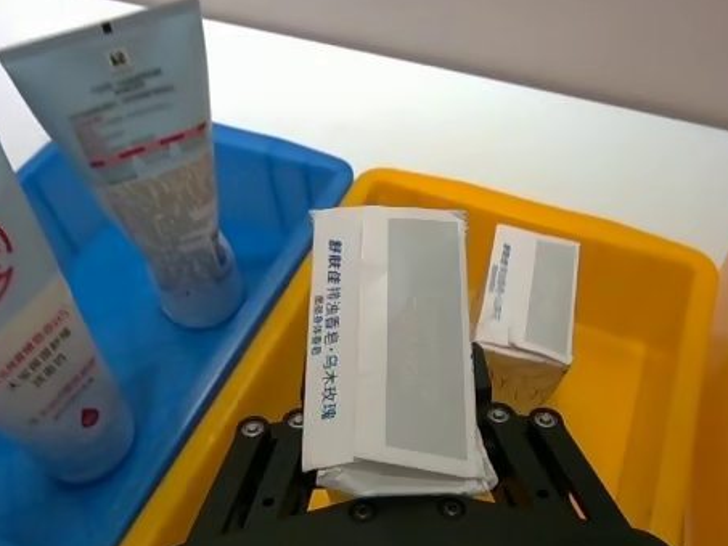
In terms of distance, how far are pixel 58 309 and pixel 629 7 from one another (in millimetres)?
386

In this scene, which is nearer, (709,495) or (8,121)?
(709,495)

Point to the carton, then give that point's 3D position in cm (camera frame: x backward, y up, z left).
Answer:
[391,333], at (-13.1, -1.3, -0.6)

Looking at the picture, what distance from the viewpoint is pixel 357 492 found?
0.122 metres

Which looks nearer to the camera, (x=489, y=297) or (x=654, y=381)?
(x=489, y=297)

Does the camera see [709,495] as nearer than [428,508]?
No

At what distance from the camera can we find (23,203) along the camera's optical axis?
22.8 centimetres

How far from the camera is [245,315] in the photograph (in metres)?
0.283

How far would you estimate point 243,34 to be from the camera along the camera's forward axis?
0.550m

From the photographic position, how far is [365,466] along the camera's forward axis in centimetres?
12.3

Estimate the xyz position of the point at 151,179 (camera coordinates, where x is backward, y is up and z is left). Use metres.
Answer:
(-0.263, 0.039, 0.088)

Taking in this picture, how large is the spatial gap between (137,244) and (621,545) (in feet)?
0.816

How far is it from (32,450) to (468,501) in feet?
0.731

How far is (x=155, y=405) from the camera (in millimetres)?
333

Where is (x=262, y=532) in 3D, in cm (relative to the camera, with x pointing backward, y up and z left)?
(-11.7, -4.9, 1.9)

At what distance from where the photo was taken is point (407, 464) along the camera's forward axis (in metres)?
0.120

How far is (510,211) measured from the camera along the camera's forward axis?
11.96 inches

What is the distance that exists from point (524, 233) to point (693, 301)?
8.6cm
